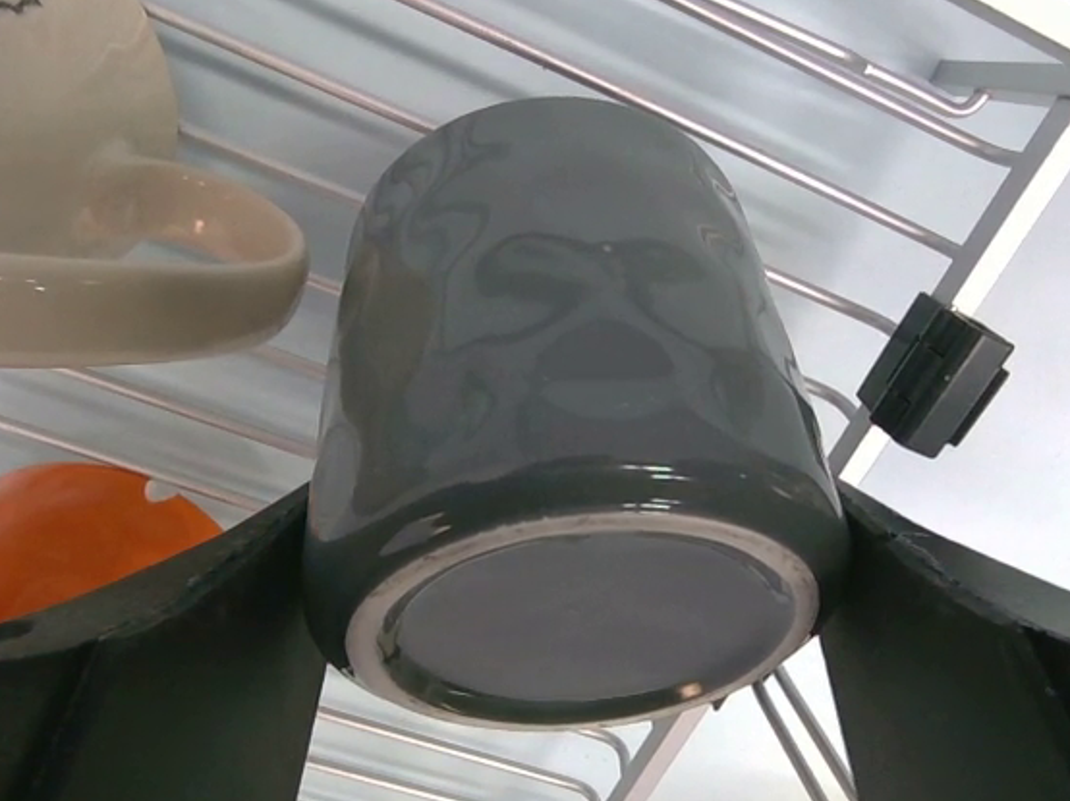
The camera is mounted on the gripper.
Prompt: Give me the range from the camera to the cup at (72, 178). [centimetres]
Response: About 14.2 centimetres from the camera.

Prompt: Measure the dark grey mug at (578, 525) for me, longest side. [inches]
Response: Roughly 4.3 inches.

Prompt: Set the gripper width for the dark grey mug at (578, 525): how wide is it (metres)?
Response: I'd estimate 0.073 metres.

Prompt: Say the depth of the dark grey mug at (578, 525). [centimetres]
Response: The camera is 9.1 centimetres from the dark grey mug at (578, 525).

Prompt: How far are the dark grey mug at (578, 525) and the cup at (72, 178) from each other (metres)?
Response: Best guess: 0.123 metres.

